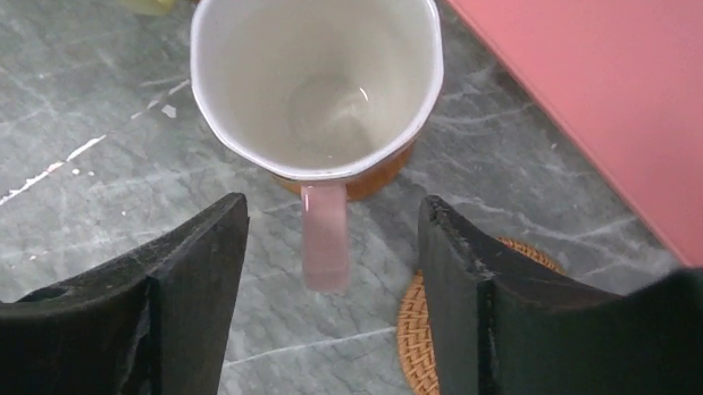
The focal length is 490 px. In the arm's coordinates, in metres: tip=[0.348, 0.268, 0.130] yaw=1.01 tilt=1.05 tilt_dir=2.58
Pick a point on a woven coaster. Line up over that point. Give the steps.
Woven coaster: pixel (415, 341)
Going straight down, the gripper lands at: (336, 211)
Error right in the image: about 0.038 m
Error up in the image: about -0.062 m
Image right, in the arm's axes = (cos(yaw), sin(yaw)) = (cos(1.01), sin(1.01)) = (0.532, 0.847)
Image up, in the arm's axes = (-sin(yaw), cos(yaw)) = (-0.847, 0.532)
Move = error right * image right + error up * image up = 0.038 * (0.532, 0.847) + (-0.062) * (-0.847, 0.532) = (0.073, -0.001) m
Target = tip + move = (0.348, 0.268) + (0.073, -0.001) = (0.421, 0.267) m
Length of the move = sqrt(0.073^2 + (-0.001)^2) = 0.073 m
Lined up to begin with (within 0.02 m)? 0.073 >= 0.02, so no
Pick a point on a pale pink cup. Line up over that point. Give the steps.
Pale pink cup: pixel (317, 57)
Going straight down, the gripper lands at: (336, 211)
Error right in the image: about -0.011 m
Error up in the image: about 0.072 m
Image right, in the arm's axes = (cos(yaw), sin(yaw)) = (cos(1.01), sin(1.01)) = (0.532, 0.847)
Image up, in the arm's axes = (-sin(yaw), cos(yaw)) = (-0.847, 0.532)
Move = error right * image right + error up * image up = -0.011 * (0.532, 0.847) + 0.072 * (-0.847, 0.532) = (-0.067, 0.029) m
Target = tip + move = (0.348, 0.268) + (-0.067, 0.029) = (0.281, 0.297) m
Length of the move = sqrt((-0.067)^2 + 0.029^2) = 0.073 m
Lined up to begin with (within 0.02 m)? 0.073 >= 0.02, so no
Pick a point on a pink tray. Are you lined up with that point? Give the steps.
Pink tray: pixel (642, 6)
Going straight down, the gripper lands at: (336, 211)
Error right in the image: about 0.174 m
Error up in the image: about 0.123 m
Image right, in the arm's axes = (cos(yaw), sin(yaw)) = (cos(1.01), sin(1.01)) = (0.532, 0.847)
Image up, in the arm's axes = (-sin(yaw), cos(yaw)) = (-0.847, 0.532)
Move = error right * image right + error up * image up = 0.174 * (0.532, 0.847) + 0.123 * (-0.847, 0.532) = (-0.012, 0.213) m
Target = tip + move = (0.348, 0.268) + (-0.012, 0.213) = (0.336, 0.481) m
Length of the move = sqrt((-0.012)^2 + 0.213^2) = 0.213 m
Lined up (within 0.02 m)? 0.213 >= 0.02, so no
